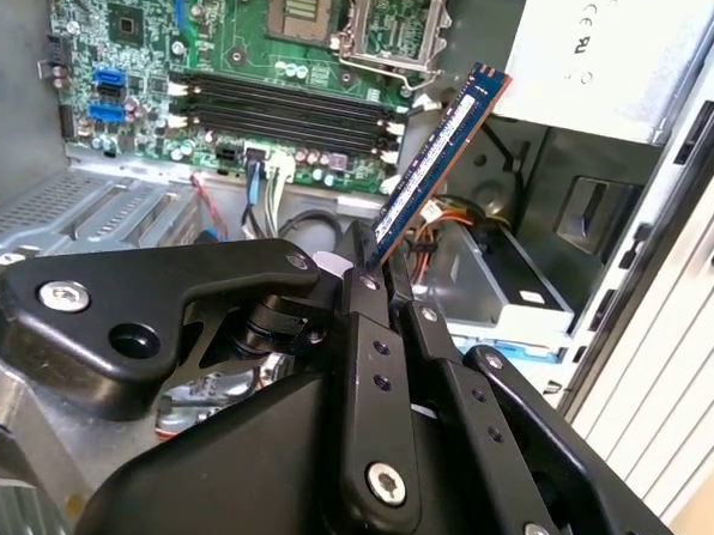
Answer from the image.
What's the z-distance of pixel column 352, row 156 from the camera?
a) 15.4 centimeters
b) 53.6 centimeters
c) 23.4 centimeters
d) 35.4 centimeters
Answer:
d
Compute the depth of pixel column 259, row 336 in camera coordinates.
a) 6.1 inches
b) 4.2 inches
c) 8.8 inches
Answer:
b
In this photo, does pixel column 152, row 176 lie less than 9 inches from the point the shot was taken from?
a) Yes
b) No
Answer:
b
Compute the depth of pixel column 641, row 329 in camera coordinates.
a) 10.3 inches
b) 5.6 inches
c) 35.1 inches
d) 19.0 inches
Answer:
d
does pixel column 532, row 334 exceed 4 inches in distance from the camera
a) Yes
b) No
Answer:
a
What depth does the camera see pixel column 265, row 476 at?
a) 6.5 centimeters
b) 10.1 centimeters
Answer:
a
